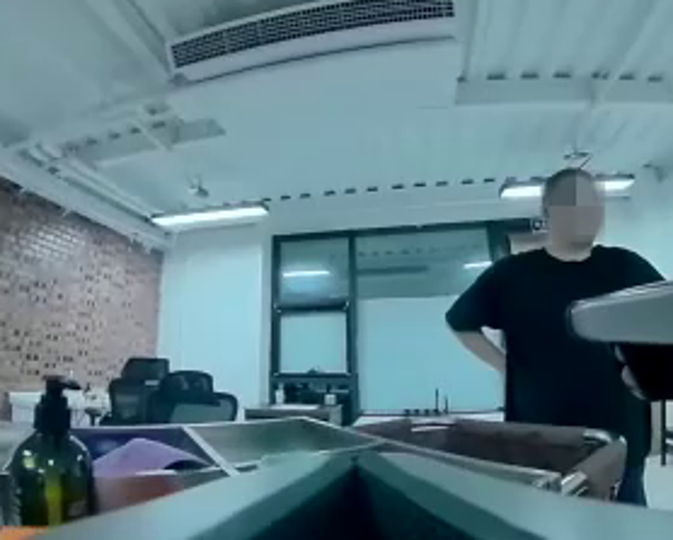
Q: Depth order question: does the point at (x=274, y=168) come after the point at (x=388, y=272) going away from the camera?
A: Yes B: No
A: B
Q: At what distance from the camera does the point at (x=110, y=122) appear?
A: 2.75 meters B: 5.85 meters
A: A
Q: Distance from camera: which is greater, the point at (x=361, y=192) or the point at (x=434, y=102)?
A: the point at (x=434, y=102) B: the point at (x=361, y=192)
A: B
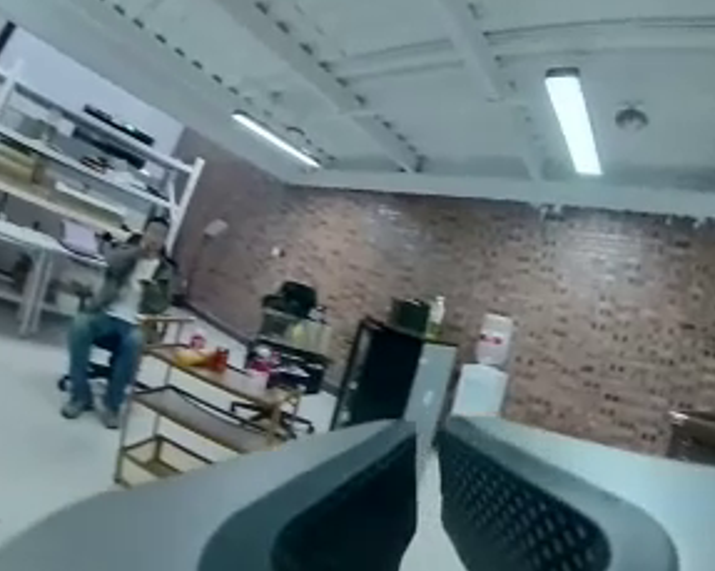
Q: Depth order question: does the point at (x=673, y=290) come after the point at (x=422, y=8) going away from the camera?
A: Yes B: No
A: A
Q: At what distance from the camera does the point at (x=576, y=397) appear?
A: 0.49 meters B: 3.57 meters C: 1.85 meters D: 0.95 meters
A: B
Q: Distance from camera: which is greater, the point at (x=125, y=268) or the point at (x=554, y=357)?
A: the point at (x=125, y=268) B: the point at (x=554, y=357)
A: B
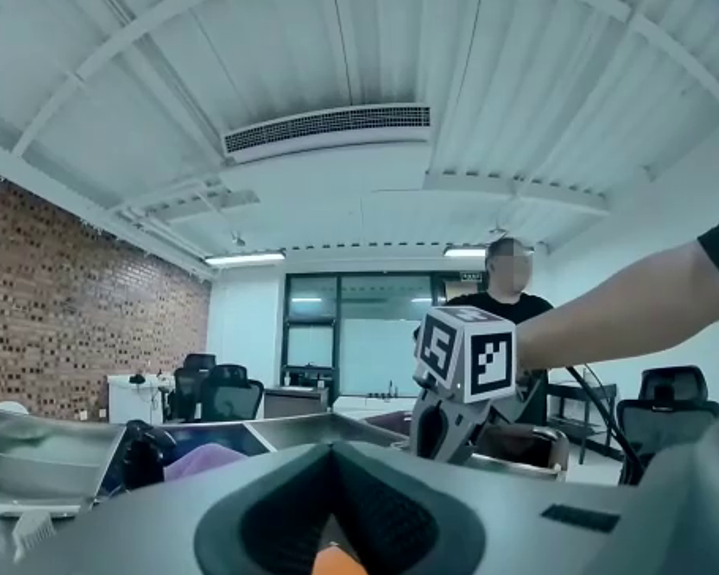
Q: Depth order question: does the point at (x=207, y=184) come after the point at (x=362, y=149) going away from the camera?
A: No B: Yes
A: B
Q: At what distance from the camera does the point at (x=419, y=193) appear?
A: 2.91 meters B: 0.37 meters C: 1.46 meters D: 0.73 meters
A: A
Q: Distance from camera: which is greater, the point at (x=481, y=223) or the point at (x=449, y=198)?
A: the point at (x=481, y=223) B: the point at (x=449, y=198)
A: A
